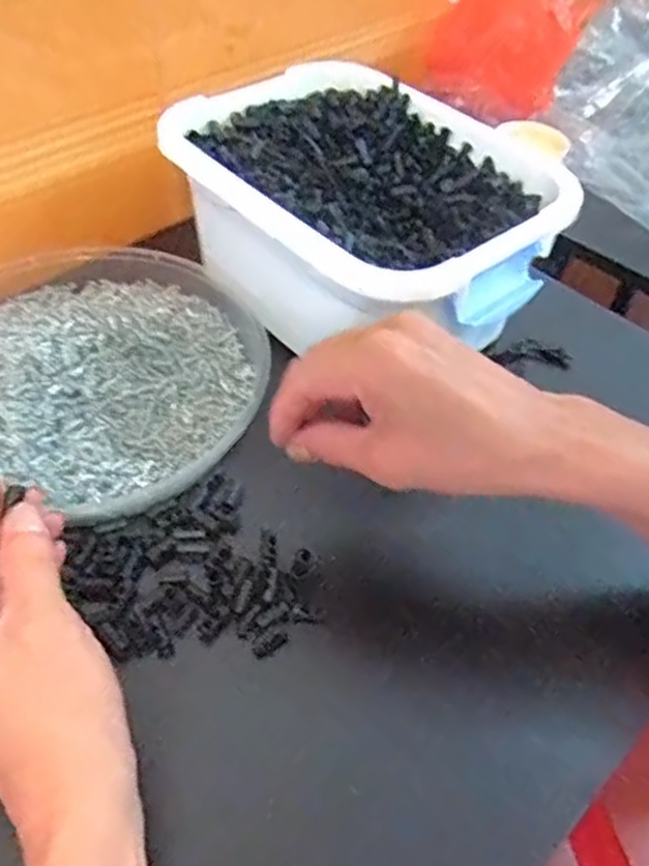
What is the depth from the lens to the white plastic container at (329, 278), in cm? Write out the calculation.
Opposite edges: (191, 200), (582, 200)
Real span across the line of sight ≈ 27.1 cm
Span in the image = 582 − 191 = 391 px
Focal length ≈ 720 px
Distance from the camera = focal length × real span ÷ span in the image = 720 × 27.1 ÷ 391 = 49.9 cm
